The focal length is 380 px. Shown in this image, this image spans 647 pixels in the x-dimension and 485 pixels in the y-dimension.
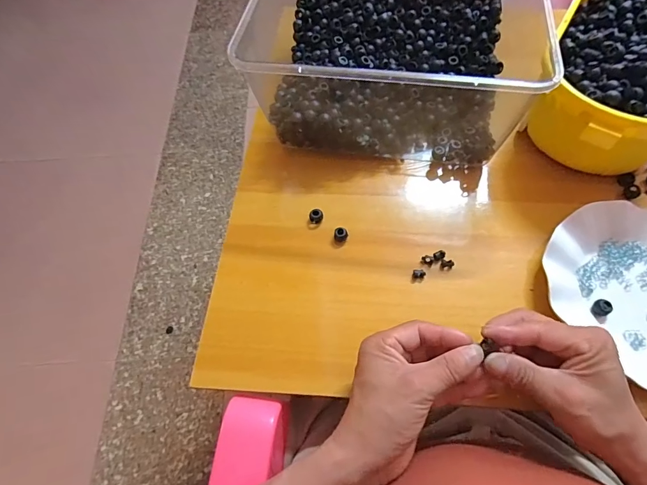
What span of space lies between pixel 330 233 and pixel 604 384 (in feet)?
0.90

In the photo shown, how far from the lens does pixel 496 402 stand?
331 mm

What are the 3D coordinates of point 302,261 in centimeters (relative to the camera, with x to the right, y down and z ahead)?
(-2.3, 2.0, 41.1)

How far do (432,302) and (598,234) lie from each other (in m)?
0.19

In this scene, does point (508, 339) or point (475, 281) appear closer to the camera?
point (508, 339)

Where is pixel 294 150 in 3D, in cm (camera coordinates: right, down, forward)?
(-3.6, -11.5, 47.4)

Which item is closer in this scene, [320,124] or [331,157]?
[320,124]

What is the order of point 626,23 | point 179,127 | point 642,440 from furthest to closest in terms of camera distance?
point 179,127
point 626,23
point 642,440

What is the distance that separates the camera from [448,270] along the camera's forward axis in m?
0.40

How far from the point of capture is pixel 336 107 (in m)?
0.44

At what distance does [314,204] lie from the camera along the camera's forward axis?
0.45m

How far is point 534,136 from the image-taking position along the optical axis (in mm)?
438

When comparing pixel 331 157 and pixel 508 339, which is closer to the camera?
pixel 508 339

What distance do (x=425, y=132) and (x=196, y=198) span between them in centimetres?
79.0

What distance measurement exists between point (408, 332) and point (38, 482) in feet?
3.92

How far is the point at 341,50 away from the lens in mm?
474

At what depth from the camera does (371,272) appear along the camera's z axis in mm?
400

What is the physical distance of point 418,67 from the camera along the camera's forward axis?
469 mm

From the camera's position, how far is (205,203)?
1.08 metres

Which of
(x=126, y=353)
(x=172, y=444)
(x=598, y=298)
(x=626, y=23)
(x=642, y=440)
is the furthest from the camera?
(x=126, y=353)

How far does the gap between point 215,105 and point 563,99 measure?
112.3cm

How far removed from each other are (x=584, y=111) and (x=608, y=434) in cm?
28.3

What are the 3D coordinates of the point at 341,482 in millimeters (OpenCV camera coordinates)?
(13, 162, 261)
